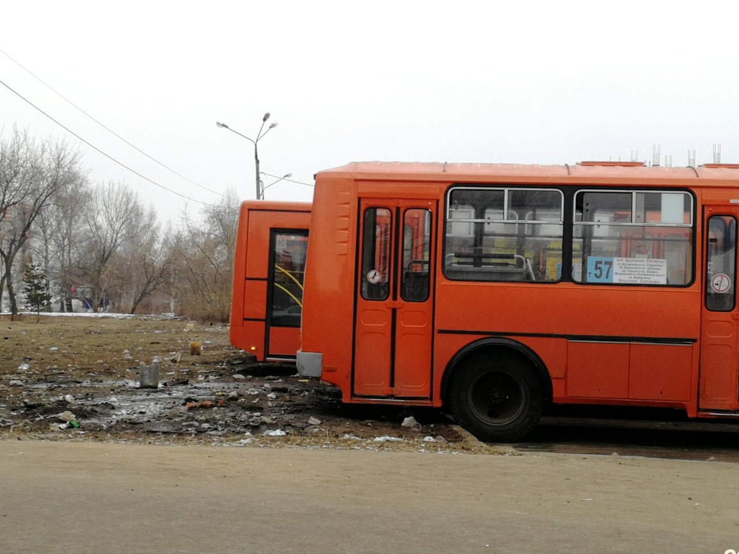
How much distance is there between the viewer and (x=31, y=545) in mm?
4758

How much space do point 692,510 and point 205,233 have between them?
53352mm

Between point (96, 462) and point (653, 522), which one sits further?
point (96, 462)

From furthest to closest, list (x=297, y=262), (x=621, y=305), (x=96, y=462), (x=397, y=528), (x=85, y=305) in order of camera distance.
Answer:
1. (x=85, y=305)
2. (x=297, y=262)
3. (x=621, y=305)
4. (x=96, y=462)
5. (x=397, y=528)

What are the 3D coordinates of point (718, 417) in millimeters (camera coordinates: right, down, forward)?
(4035, 1623, 10096)

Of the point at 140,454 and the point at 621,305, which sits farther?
the point at 621,305

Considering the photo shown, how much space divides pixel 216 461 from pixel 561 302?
15.1 ft

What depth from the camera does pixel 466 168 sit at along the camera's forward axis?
10770 millimetres

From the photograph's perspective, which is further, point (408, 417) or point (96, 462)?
point (408, 417)

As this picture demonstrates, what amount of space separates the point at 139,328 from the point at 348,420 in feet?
76.8

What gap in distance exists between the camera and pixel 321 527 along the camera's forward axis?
17.4ft

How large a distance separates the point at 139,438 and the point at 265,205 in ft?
24.8

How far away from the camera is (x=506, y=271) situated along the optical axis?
10.4 meters

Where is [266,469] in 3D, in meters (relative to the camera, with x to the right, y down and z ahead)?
(-0.87, 1.62, 7.36)

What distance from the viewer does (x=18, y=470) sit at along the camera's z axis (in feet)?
22.7

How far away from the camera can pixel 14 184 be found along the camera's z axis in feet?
144

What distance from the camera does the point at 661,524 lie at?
580cm

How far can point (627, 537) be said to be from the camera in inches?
210

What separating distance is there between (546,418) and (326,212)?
15.9 ft

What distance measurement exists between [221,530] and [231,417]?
5.84 m

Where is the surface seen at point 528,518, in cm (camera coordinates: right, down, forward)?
(105, 160, 578)

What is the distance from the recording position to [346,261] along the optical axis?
10.6 meters

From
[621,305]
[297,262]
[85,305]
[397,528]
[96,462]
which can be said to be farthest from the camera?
[85,305]
